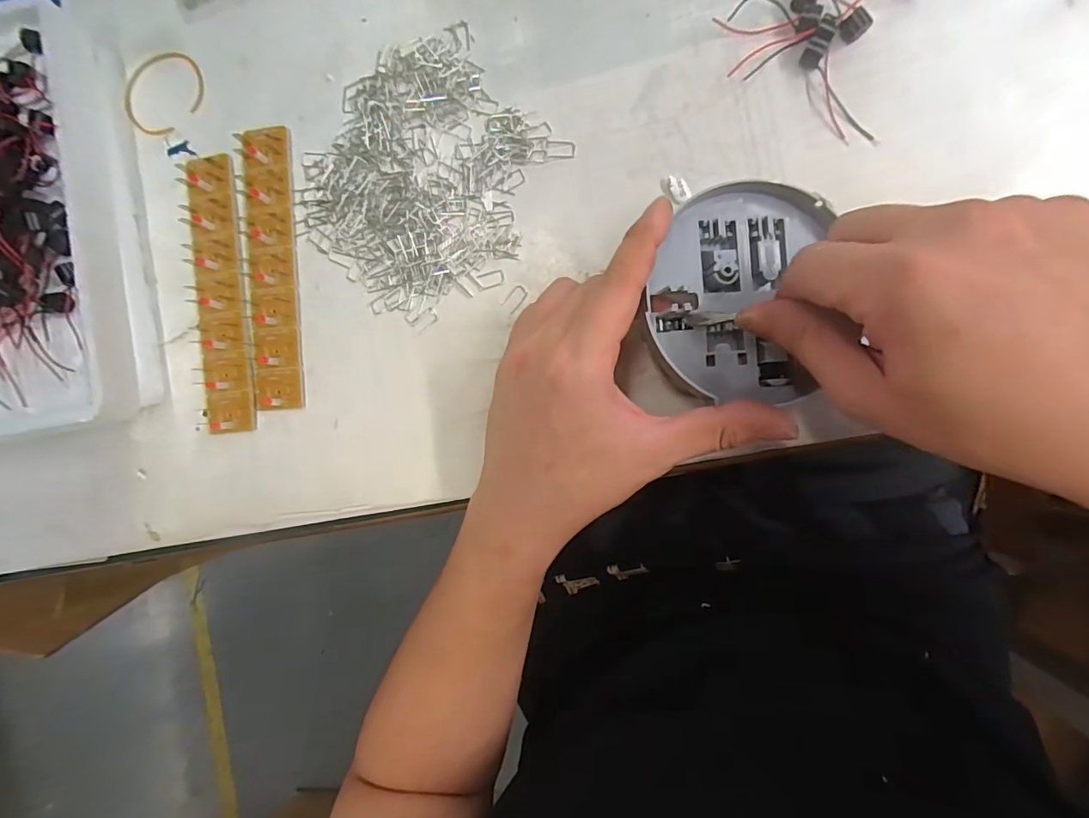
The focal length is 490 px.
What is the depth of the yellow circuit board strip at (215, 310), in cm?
29.7
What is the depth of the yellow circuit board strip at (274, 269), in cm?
29.3
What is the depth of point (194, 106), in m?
0.305
